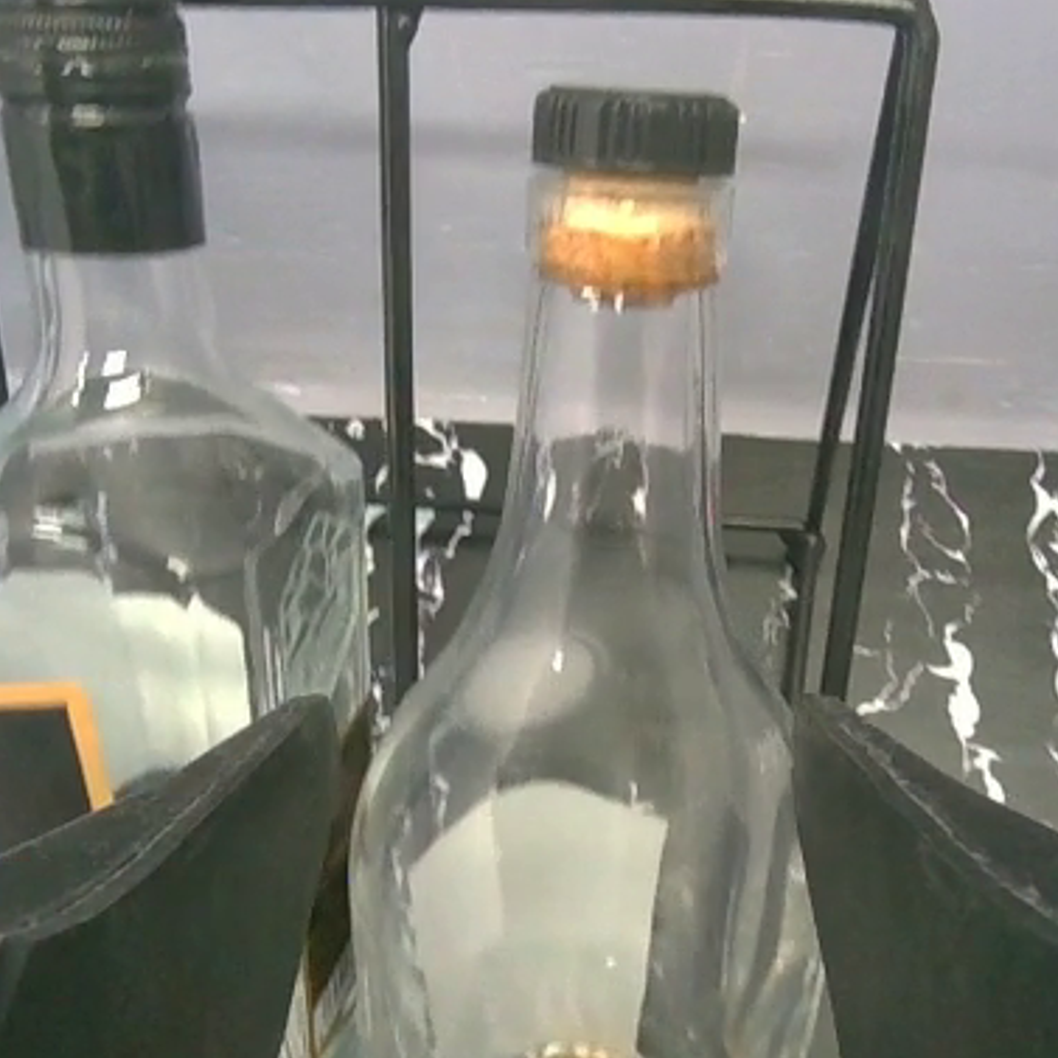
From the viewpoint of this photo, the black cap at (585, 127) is 14.4 cm away.
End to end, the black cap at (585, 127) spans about 2.7 cm.
